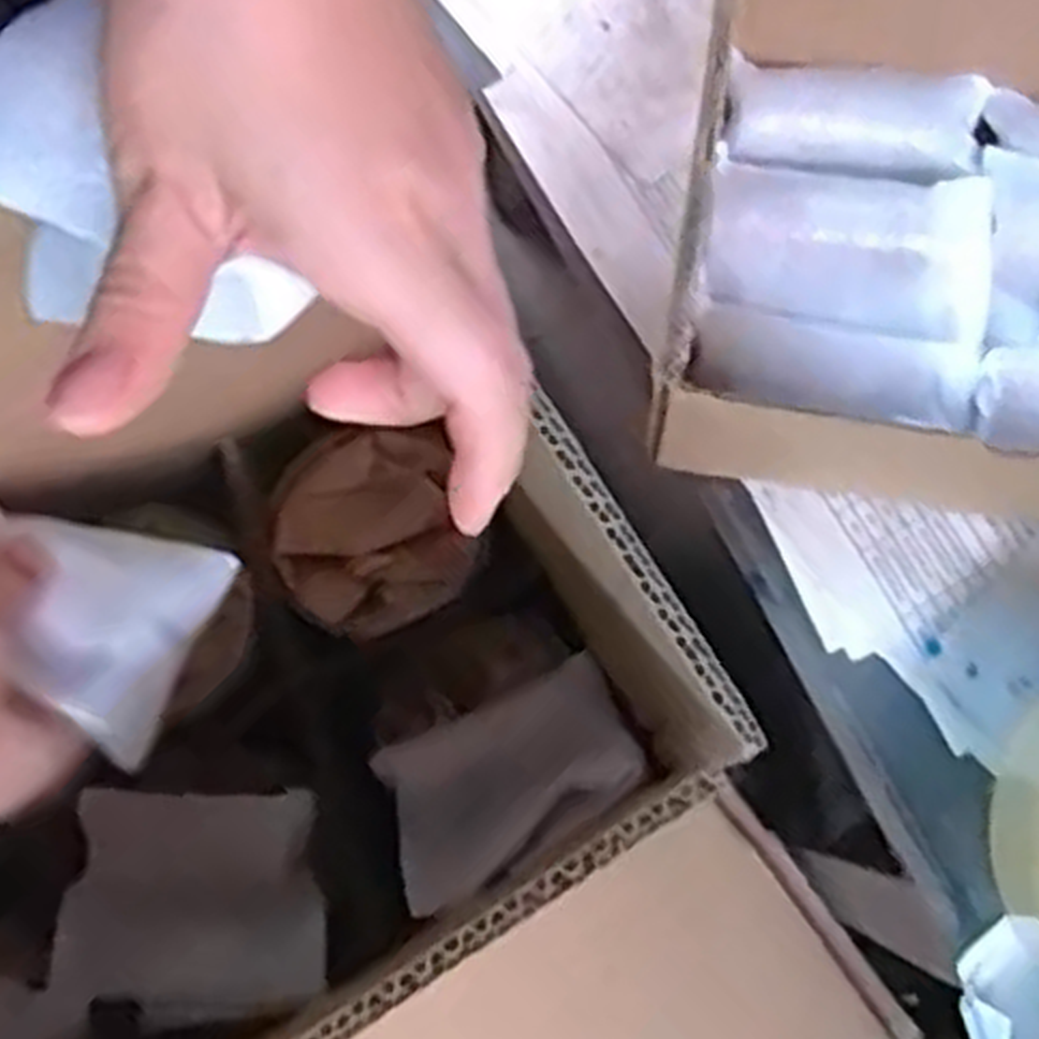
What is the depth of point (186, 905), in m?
0.47
